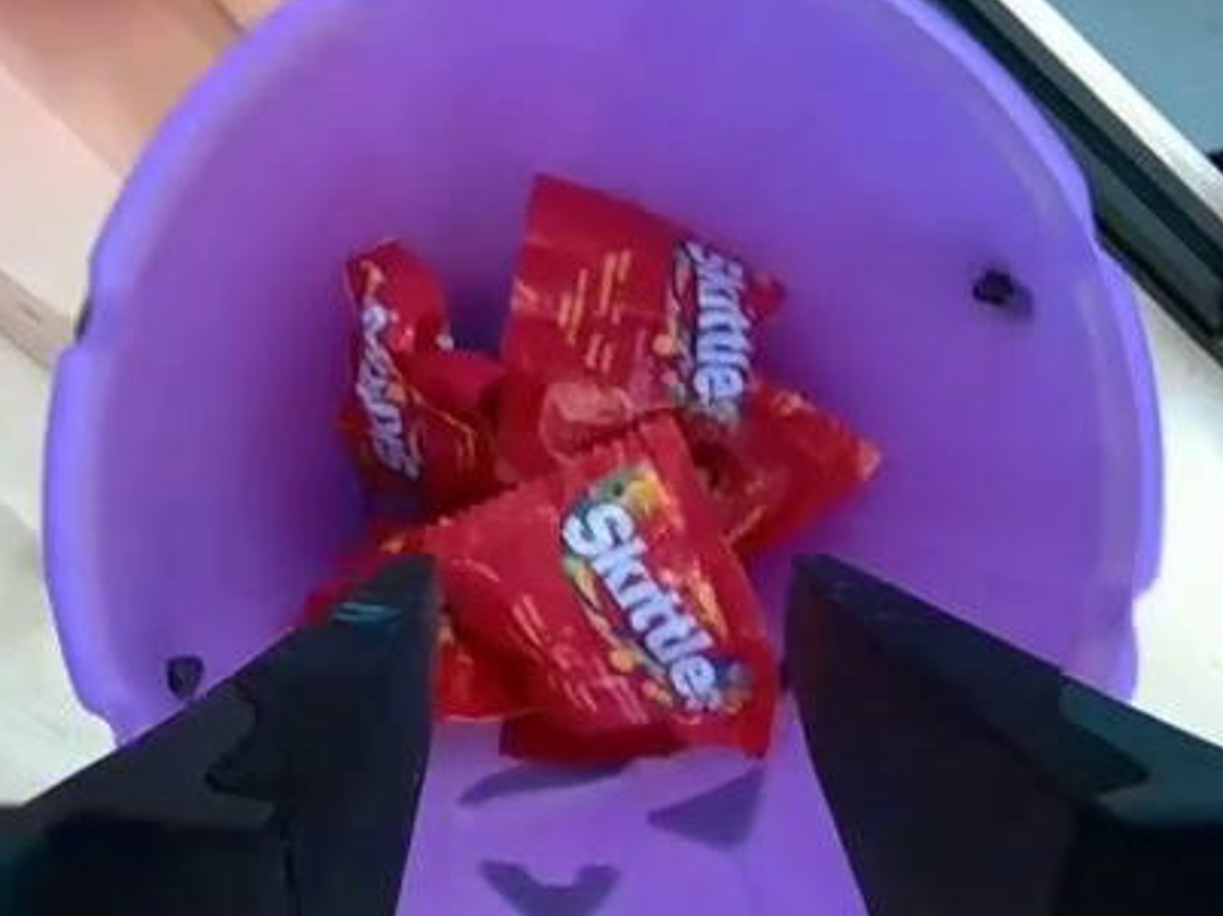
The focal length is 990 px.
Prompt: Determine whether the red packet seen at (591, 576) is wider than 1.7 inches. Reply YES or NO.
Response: YES

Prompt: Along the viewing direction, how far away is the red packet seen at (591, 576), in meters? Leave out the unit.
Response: 0.220

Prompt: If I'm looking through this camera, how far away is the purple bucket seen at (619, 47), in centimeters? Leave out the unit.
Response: 18.2

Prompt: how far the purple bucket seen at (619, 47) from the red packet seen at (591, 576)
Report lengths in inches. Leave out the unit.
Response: 4.3

